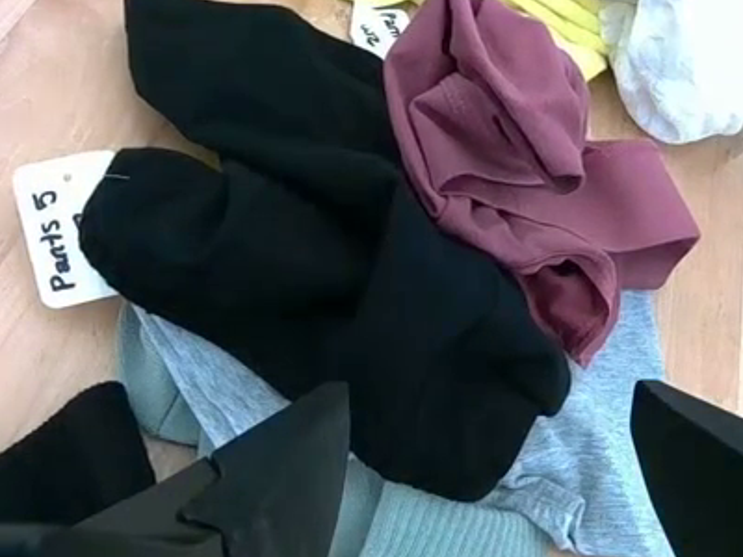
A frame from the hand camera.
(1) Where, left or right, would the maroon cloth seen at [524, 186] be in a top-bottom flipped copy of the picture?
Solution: right
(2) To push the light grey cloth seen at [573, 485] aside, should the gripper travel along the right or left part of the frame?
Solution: right
